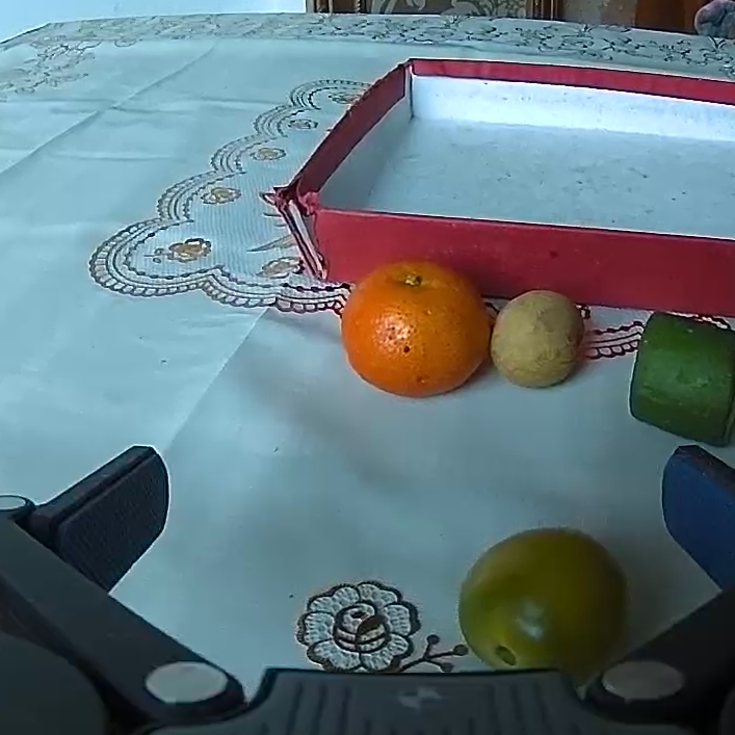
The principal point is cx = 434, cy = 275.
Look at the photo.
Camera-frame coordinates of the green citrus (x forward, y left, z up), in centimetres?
(13.4, -2.3, -6.2)

